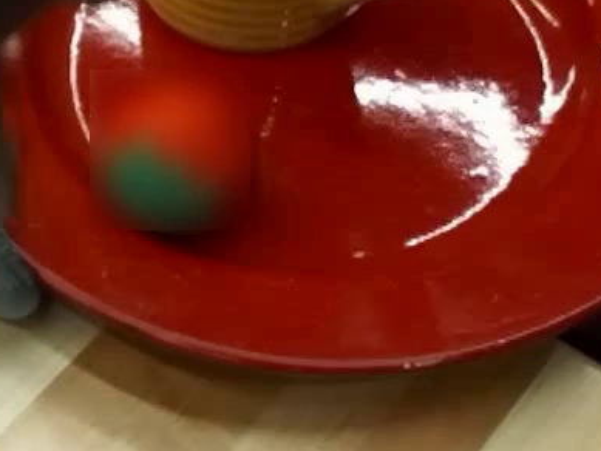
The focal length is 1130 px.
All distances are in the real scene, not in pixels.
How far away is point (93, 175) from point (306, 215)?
0.065 metres

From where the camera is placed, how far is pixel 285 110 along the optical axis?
365mm

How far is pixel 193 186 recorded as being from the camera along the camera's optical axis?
12.52 inches

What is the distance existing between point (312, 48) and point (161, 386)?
125 mm

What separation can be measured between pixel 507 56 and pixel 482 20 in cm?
1.6

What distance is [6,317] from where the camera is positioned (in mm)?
322

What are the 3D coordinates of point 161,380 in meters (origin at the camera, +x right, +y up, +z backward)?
(-0.040, -0.045, -0.323)

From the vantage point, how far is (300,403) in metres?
0.325

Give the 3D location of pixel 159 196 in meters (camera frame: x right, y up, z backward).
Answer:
(-0.039, 0.008, -0.317)

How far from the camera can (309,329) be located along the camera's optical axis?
307 millimetres

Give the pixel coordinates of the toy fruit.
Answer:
(175, 150)

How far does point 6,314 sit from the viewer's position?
0.321 meters

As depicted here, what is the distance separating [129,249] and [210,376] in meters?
0.044

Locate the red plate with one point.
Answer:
(325, 289)

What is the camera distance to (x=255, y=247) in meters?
0.338

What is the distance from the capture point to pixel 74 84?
36.1 cm
